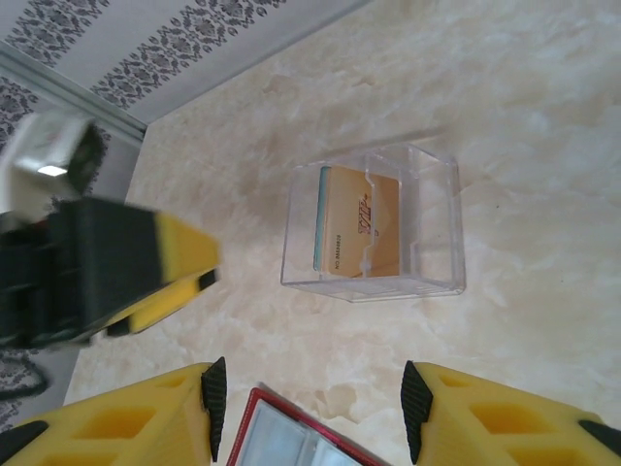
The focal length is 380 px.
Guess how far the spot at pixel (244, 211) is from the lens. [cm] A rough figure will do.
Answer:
about 46 centimetres
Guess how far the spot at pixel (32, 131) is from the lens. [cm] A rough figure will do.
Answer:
about 20 centimetres
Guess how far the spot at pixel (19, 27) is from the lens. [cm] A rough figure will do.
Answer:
about 59 centimetres
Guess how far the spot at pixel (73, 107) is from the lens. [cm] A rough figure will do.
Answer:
about 71 centimetres
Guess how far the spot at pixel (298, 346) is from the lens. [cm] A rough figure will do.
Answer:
about 34 centimetres
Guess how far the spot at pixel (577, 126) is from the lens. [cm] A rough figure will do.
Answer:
about 25 centimetres
